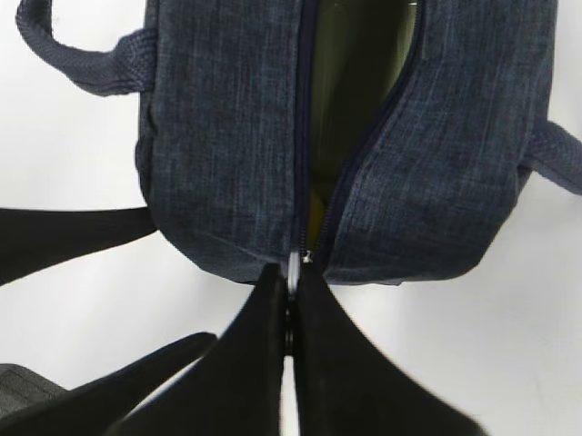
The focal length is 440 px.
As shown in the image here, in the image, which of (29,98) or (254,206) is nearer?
(254,206)

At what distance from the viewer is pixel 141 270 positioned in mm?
342

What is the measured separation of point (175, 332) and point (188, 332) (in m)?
0.01

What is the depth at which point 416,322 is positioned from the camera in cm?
29.7

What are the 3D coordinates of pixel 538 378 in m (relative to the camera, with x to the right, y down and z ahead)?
(0.152, 0.110, 0.279)

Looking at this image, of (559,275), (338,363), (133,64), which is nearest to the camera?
(338,363)

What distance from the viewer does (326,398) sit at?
0.06m

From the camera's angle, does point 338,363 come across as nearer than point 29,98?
Yes

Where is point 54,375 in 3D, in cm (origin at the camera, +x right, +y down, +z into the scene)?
(-18.6, 13.6, 35.1)

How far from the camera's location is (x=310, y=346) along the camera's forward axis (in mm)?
80

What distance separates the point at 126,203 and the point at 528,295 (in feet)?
0.96

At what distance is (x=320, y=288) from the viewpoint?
0.331ft

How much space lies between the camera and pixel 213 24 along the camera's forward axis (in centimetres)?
13.7

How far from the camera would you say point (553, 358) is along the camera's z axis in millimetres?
278

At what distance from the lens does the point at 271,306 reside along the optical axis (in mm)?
93

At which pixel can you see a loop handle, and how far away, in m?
(85, 59), 0.146 m

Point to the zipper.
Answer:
[303,136]

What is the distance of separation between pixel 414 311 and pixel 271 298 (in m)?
0.23

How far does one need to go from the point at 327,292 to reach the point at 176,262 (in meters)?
0.26
